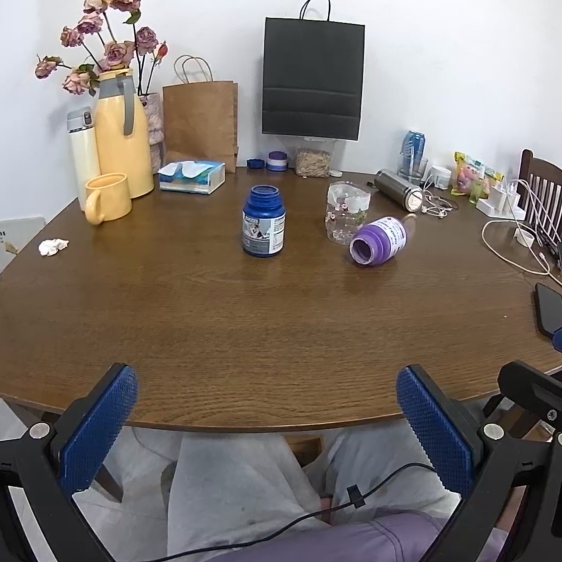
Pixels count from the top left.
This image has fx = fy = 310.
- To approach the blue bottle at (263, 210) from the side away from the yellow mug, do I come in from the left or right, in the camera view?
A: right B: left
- A
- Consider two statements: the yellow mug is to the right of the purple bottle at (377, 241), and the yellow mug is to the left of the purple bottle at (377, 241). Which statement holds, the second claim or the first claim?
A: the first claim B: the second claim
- B
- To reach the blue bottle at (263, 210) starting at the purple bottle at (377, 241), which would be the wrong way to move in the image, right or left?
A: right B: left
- A
